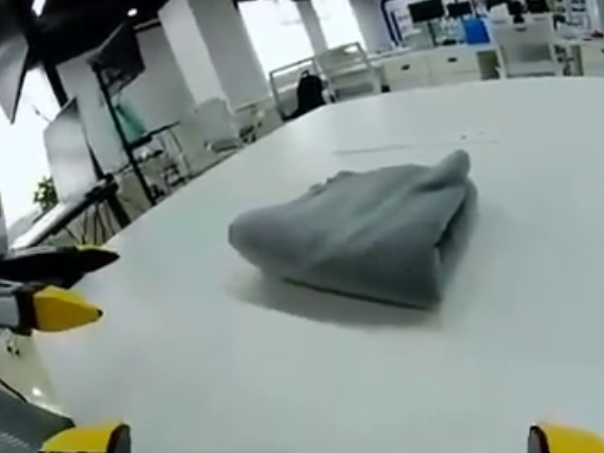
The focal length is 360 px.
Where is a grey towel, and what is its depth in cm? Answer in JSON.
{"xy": [369, 235], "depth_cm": 24.9}
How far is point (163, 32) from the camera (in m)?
4.168
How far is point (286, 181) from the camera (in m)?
0.583
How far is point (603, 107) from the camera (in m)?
0.457
